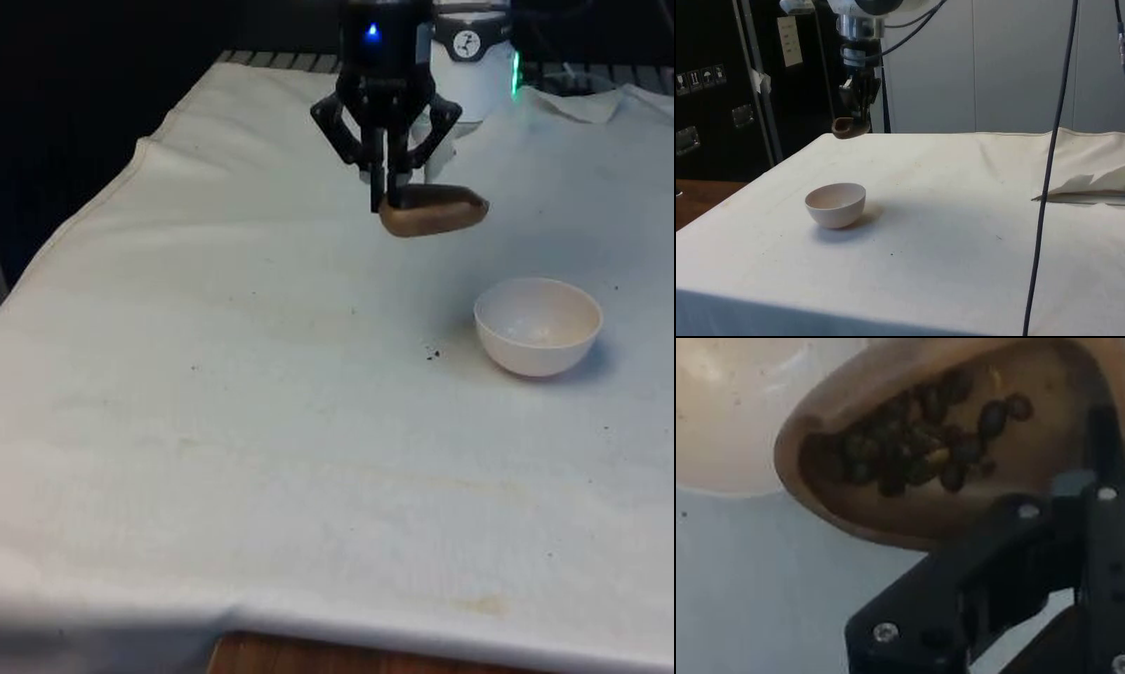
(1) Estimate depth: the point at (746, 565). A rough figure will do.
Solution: Roughly 476 mm.
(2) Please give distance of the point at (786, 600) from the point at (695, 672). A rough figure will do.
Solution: Roughly 71 mm.
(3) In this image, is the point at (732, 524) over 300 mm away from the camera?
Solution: Yep.
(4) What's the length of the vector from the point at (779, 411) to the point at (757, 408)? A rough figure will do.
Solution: Roughly 9 mm.
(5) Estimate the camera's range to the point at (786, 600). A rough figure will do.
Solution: Roughly 483 mm.
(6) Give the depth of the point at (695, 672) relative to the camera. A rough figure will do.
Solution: Roughly 513 mm.
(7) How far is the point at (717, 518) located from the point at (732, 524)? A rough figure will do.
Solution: Roughly 7 mm.
